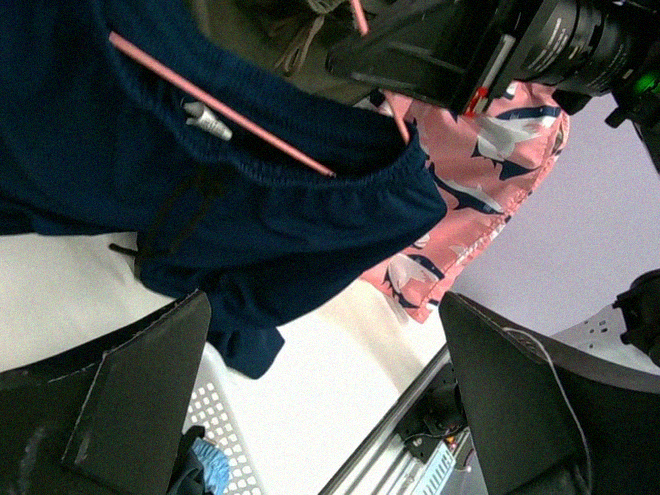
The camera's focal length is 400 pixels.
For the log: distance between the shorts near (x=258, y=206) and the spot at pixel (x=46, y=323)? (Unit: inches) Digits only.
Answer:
10.1
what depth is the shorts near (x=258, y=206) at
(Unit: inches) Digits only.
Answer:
13.3
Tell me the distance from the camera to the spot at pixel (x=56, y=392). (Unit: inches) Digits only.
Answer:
2.6
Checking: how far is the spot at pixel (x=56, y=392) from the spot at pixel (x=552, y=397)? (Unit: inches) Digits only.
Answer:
3.5
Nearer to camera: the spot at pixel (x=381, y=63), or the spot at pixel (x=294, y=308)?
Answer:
spot at pixel (x=381, y=63)
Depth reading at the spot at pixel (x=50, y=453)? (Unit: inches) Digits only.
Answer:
2.6
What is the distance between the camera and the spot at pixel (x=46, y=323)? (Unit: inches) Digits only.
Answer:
15.7
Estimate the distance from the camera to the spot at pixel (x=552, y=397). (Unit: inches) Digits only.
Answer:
3.1
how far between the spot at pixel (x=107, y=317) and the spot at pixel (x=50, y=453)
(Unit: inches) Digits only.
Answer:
16.6
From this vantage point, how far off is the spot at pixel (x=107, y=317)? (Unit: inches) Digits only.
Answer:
17.1
